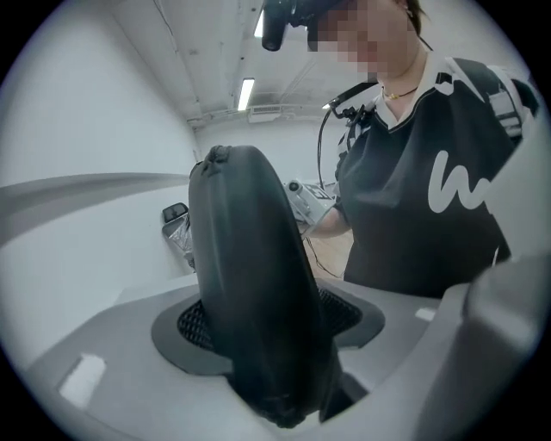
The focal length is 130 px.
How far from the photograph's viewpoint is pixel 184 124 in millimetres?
2348

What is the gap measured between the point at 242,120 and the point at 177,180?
267.9 centimetres

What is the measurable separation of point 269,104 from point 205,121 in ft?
5.656

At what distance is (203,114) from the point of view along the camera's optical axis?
236.3cm

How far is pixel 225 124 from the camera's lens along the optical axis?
317.0cm

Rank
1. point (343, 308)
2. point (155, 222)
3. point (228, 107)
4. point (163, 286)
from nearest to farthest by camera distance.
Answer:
point (343, 308) → point (163, 286) → point (155, 222) → point (228, 107)

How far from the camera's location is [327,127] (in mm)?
3390

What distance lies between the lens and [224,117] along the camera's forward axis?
2833 millimetres

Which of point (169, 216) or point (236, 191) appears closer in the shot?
point (236, 191)

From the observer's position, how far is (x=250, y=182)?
0.239 feet

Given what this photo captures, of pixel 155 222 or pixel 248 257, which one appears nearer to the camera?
pixel 248 257

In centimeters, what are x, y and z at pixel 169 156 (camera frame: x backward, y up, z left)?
(-167.1, 102.8, 173.0)

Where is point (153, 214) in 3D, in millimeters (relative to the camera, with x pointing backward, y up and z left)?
(-1154, 52, 1361)

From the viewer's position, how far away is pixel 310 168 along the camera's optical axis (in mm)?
3848

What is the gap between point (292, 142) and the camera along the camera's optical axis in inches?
142.43

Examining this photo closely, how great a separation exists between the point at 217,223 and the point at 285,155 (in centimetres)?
409.2

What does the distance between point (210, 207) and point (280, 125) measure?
4.405 metres
